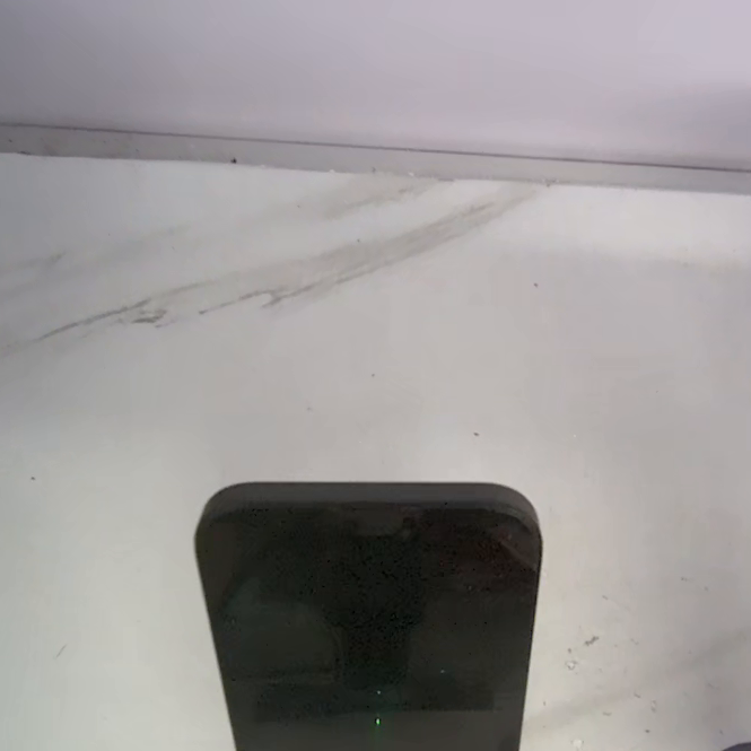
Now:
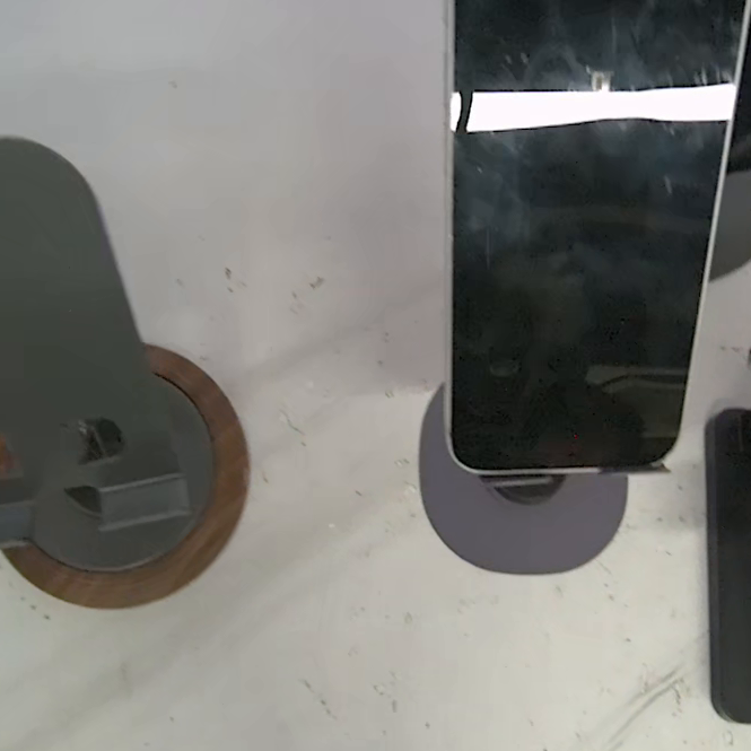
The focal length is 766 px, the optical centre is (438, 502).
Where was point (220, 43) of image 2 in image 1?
[521, 400]
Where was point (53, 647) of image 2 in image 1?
out of view
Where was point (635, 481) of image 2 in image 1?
out of view
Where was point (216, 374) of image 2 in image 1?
hidden
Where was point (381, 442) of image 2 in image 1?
out of view
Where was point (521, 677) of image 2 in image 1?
out of view
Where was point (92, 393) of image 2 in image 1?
out of view
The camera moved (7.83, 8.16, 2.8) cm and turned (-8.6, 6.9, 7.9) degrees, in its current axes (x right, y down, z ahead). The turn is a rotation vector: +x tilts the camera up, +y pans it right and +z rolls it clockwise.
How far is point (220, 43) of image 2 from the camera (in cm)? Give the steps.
Same point in image 1: (521, 400)
Lens distortion: small, but non-square pixels can throw off triangulation
Depth ≈ 32.6 cm
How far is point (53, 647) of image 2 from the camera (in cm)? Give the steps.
Same point in image 1: out of view, so can't triangulate
Depth ≈ 27.4 cm
